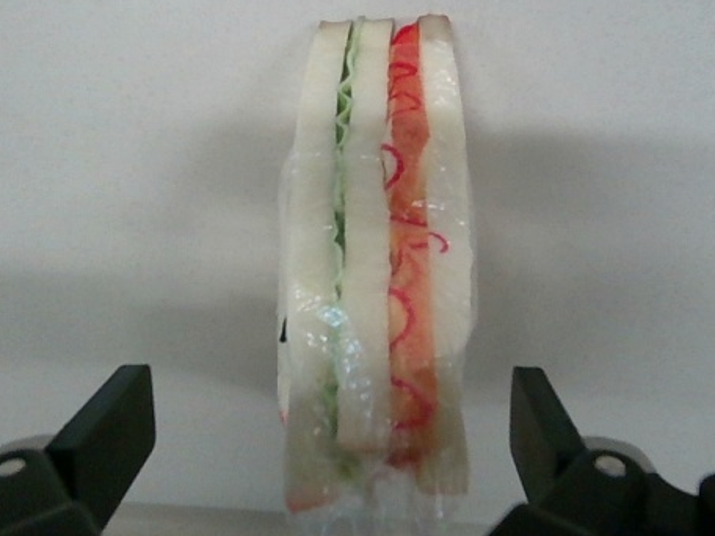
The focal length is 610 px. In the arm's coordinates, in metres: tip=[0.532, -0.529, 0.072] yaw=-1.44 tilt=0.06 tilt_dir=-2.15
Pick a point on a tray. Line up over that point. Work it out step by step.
Tray: pixel (66, 110)
Where the gripper would land: (337, 375)
Gap right in the image ≈ -0.095 m
Gap up in the image ≈ 0.067 m
Image right, in the arm's axes = (cos(yaw), sin(yaw)) = (cos(-1.44), sin(-1.44)) = (0.130, -0.991)
Image up, in the arm's axes = (-sin(yaw), cos(yaw)) = (0.991, 0.130)
Move = gap right × image right + gap up × image up = -0.095 × (0.130, -0.991) + 0.067 × (0.991, 0.130) = (0.054, 0.103) m
Target = tip + move = (0.532, -0.529) + (0.054, 0.103) = (0.586, -0.426) m
Distance to move = √(0.054² + 0.103²) = 0.116 m
Lined up before moving (within 0.02 m)? 0.116 ≥ 0.02, so no
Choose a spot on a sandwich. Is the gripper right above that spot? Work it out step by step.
Sandwich: pixel (378, 315)
Where the gripper would land: (337, 375)
Gap right in the image ≈ 0.010 m
Gap up in the image ≈ 0.024 m
Image right, in the arm's axes = (cos(yaw), sin(yaw)) = (cos(-1.44), sin(-1.44)) = (0.130, -0.991)
Image up, in the arm's axes = (-sin(yaw), cos(yaw)) = (0.991, 0.130)
Move = gap right × image right + gap up × image up = 0.010 × (0.130, -0.991) + 0.024 × (0.991, 0.130) = (0.025, -0.007) m
Target = tip + move = (0.532, -0.529) + (0.025, -0.007) = (0.557, -0.536) m
Distance to move = √(0.025² + (-0.007)²) = 0.026 m
Lined up (within 0.02 m)? 0.026 ≥ 0.02, so no
